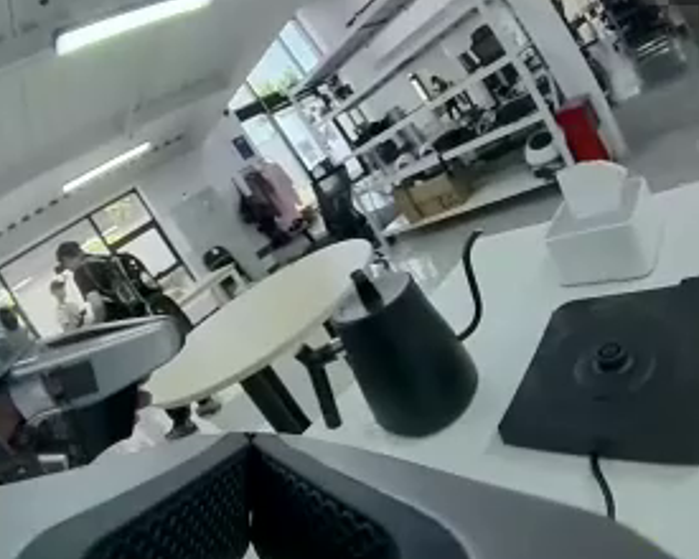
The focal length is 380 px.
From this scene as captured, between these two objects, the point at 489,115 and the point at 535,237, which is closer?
the point at 535,237

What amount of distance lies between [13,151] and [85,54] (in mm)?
1294

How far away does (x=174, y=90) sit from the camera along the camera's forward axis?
3.825 meters

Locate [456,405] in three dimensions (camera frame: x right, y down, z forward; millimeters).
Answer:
(117, 135, 420)

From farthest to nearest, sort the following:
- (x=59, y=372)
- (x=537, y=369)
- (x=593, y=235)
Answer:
(x=593, y=235) → (x=537, y=369) → (x=59, y=372)

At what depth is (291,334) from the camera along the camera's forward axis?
3.326 ft

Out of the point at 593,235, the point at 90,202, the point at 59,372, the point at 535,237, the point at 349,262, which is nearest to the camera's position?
the point at 59,372

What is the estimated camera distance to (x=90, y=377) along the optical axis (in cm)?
17.8

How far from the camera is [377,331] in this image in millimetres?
404

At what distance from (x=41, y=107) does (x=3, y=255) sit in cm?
262.6

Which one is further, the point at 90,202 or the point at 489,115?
the point at 90,202

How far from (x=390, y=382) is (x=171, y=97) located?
457.3cm

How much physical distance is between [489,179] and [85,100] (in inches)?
144.51

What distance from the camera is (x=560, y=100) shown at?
2615 mm

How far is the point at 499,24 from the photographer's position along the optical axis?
2.251m

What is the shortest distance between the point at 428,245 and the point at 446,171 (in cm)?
69.5

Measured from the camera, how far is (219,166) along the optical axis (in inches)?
198.74

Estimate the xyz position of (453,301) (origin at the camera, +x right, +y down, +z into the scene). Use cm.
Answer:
(17.8, 3.8, 67.4)

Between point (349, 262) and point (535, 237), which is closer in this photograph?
point (535, 237)

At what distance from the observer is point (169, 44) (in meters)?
2.863

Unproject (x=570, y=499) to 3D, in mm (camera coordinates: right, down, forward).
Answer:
(176, 168, 275)

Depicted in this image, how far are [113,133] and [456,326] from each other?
430.8cm

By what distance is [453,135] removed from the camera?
2996 millimetres
